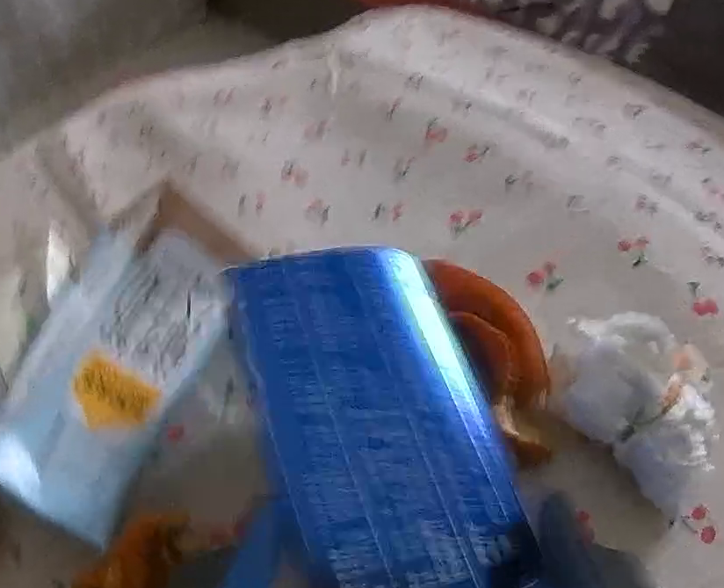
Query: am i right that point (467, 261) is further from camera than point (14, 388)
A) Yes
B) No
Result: A)
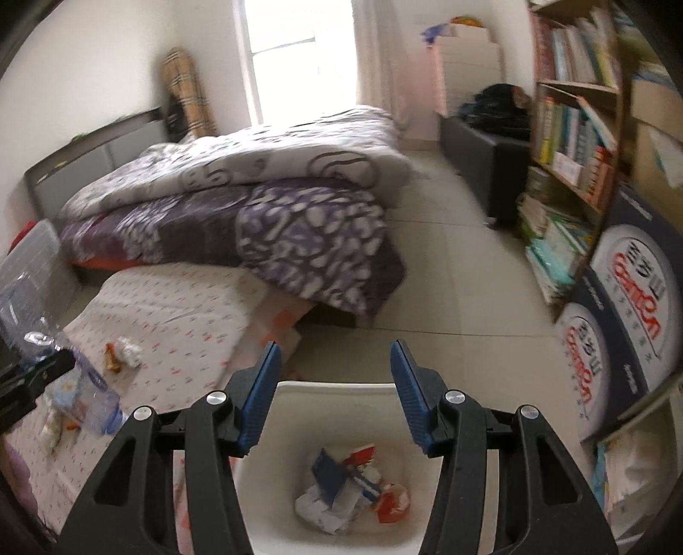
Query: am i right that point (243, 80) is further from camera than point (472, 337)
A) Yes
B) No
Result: A)
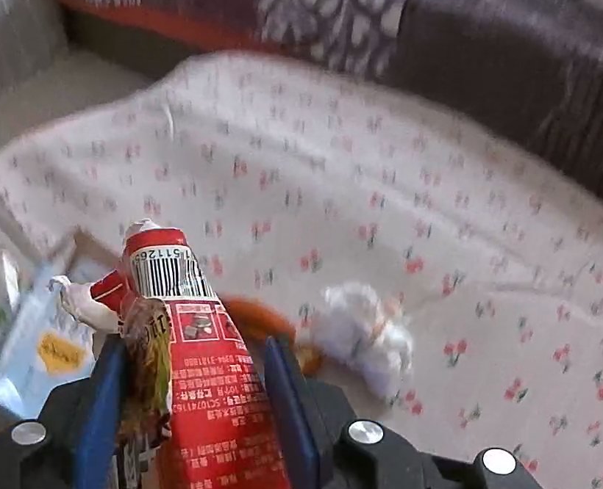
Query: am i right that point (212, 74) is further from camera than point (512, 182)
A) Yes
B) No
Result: A)
